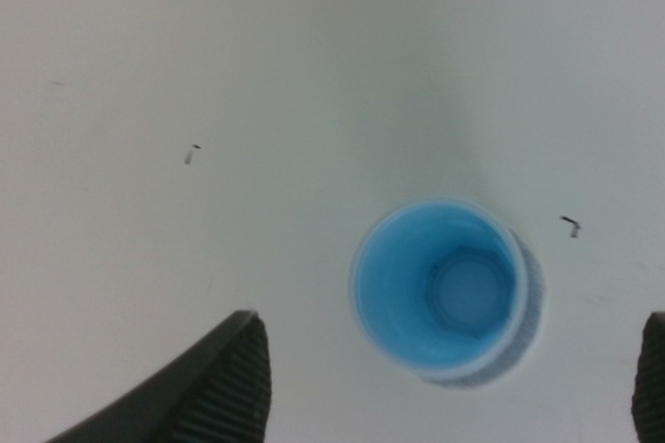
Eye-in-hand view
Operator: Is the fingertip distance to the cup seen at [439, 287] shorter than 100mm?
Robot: No.
